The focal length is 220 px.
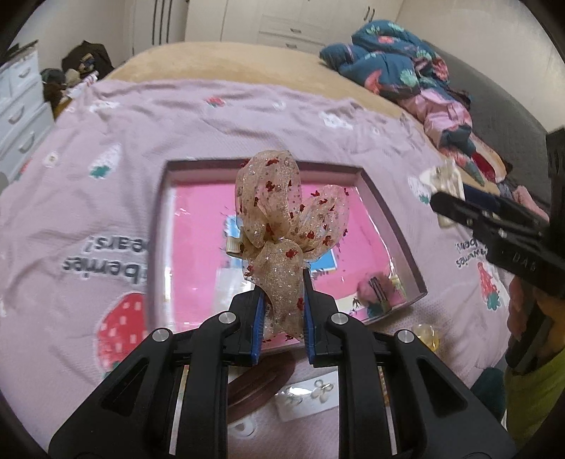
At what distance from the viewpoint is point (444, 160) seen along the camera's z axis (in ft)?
2.070

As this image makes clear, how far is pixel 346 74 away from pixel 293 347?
1.276 m

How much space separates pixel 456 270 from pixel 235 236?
0.382 metres

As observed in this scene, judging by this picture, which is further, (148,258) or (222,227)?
(222,227)

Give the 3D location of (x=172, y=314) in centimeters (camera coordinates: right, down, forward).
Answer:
(-10.6, 8.7, 17.9)

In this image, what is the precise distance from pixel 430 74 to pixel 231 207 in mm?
1325

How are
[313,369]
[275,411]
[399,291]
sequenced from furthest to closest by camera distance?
1. [399,291]
2. [313,369]
3. [275,411]

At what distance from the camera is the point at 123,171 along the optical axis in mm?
243

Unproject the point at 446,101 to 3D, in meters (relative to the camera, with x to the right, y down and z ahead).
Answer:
(0.743, -0.558, 0.647)

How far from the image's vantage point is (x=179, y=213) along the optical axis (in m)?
0.245

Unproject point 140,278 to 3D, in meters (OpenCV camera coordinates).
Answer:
(-0.146, 0.055, 0.185)

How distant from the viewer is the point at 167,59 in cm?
65.6

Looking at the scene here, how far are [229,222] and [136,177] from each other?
15.0 cm

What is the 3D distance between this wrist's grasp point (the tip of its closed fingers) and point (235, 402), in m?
0.118

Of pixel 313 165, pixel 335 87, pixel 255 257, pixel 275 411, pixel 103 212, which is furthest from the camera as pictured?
pixel 335 87

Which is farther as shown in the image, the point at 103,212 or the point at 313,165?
the point at 313,165

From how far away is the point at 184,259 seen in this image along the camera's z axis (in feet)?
0.705

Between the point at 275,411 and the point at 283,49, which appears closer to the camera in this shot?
the point at 275,411

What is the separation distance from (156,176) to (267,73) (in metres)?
0.654

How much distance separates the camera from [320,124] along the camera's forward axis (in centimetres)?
44.2

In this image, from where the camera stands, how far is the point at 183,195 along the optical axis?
261mm

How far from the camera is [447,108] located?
0.648m

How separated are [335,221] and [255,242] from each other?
0.055 meters

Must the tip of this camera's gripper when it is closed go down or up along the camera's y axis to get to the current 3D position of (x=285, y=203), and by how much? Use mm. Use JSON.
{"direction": "up", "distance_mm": 46}

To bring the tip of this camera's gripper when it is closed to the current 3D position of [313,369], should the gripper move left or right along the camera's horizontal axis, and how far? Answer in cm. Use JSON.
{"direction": "right", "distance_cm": 3.1}

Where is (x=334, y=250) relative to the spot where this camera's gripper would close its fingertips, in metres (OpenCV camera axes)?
(0.066, -0.003, 0.138)

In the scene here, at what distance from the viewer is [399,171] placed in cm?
41.3
